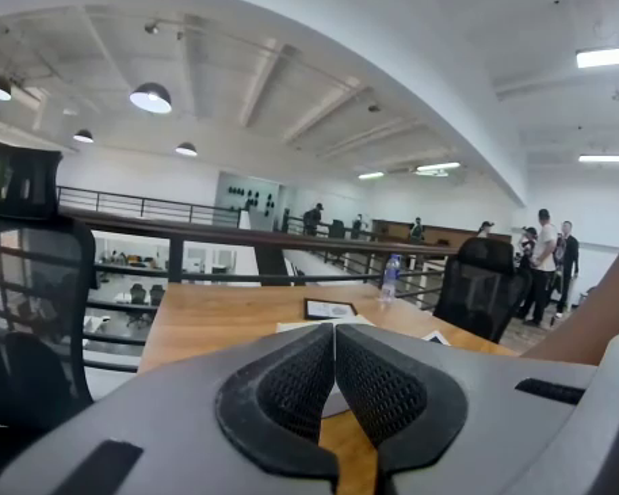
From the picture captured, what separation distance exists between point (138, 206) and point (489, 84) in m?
7.786

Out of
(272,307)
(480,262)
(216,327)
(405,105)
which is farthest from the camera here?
(405,105)

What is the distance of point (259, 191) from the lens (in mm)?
5719

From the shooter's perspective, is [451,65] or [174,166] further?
[174,166]

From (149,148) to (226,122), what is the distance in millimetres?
2146

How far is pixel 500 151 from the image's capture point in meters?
2.043

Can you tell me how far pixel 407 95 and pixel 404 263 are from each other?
297.9 cm

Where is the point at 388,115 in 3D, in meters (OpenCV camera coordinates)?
(1.570, -2.659, 3.457)

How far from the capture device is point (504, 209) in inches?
133.95

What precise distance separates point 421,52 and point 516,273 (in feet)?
6.196

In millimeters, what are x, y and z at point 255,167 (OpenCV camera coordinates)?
(-1545, -2206, 5392)

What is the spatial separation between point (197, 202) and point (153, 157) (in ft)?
5.496

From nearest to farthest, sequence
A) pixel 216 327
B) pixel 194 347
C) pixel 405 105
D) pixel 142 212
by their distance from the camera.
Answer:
pixel 194 347
pixel 216 327
pixel 405 105
pixel 142 212

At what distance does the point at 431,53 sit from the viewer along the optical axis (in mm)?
1200

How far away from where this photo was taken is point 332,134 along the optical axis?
190.51 inches

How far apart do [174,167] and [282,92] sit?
11.164ft

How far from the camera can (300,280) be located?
1.105 metres

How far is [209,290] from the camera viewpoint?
0.753 metres

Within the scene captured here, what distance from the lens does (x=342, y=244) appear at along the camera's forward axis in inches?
45.79

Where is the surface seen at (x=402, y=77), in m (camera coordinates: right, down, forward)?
(0.663, -1.224, 1.097)

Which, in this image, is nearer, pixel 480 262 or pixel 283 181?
pixel 480 262

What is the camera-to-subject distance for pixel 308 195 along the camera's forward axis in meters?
5.921

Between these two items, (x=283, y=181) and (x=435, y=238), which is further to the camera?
(x=283, y=181)
